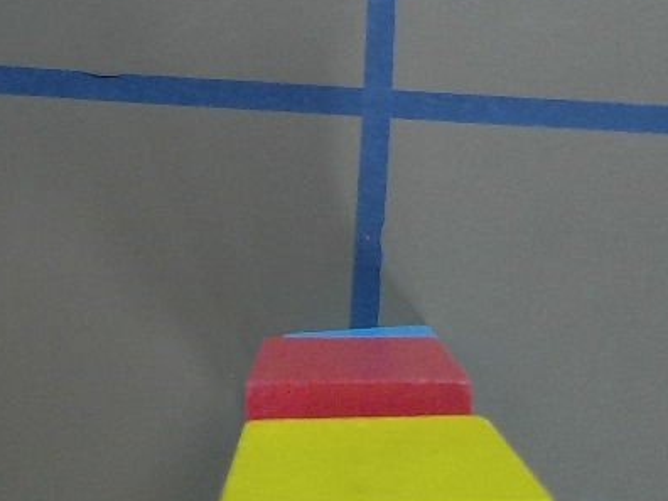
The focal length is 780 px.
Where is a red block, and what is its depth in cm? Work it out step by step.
Pixel: (368, 377)
Opposite edges: (251, 379), (465, 374)
Size in pixels = sqrt((465 - 251)^2 + (379 - 374)^2) = 214 px
True size: about 5.2 cm
Distance from the camera = focal length * true size / size in pixels = 780 * 5.2 / 214 = 19.0 cm
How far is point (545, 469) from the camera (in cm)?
26.7
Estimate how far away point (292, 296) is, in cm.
27.0
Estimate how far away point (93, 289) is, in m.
0.270
